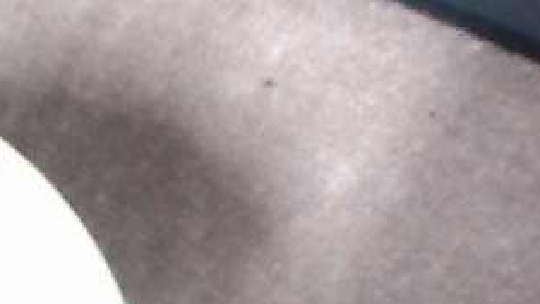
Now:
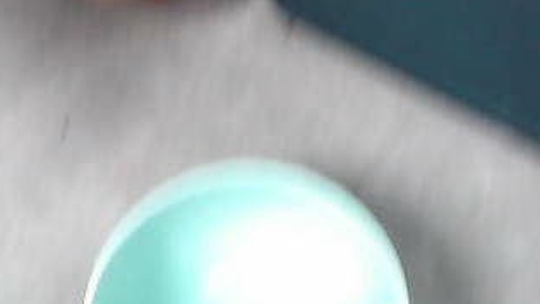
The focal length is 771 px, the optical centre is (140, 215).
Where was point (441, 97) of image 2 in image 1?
out of view
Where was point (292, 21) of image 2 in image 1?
out of view
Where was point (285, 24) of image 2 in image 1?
out of view
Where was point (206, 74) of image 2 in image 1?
out of view
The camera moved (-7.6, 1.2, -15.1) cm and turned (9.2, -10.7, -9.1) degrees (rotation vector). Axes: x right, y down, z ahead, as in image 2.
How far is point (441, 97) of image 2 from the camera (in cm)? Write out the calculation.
Match in image 1: out of view, so can't triangulate
Depth ~ 33.1 cm
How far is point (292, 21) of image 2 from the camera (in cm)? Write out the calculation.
Match in image 1: out of view, so can't triangulate
Depth ~ 36.8 cm
